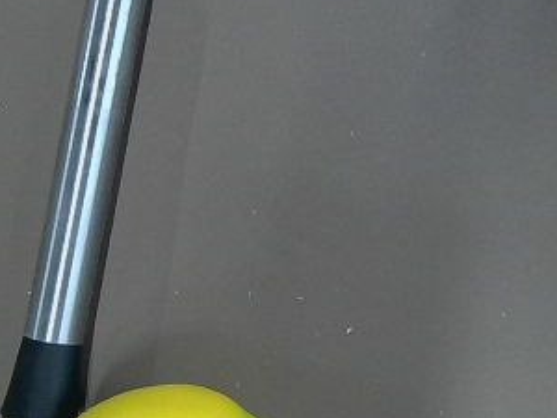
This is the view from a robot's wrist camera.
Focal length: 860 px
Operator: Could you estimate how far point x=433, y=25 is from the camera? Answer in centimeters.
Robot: 36.0 centimeters
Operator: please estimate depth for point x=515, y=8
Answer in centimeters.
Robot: 35.3 centimeters
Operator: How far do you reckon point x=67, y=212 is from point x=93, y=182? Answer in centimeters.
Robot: 1.7 centimeters
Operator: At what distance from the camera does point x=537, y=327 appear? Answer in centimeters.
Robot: 34.1 centimeters
